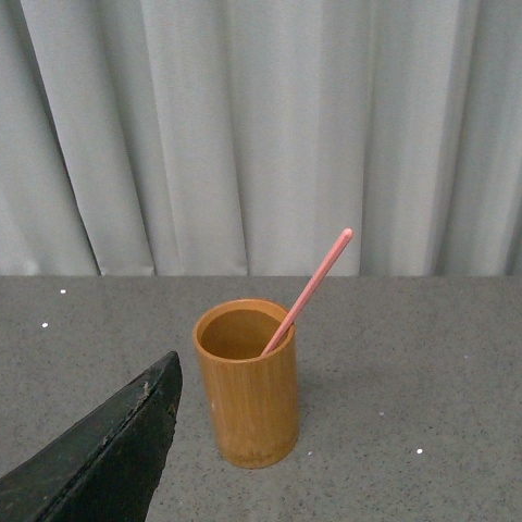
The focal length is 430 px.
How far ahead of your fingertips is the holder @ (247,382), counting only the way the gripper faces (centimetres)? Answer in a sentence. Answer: Along the gripper's pointing direction, the holder @ (247,382) lies ahead of the fingertips by 16.3 cm.
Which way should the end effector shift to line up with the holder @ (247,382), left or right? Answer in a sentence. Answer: Compared with the jaws, the holder @ (247,382) is off to the left.
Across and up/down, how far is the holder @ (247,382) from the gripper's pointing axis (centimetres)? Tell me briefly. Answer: Shift 5.9 cm left and 16.9 cm down.
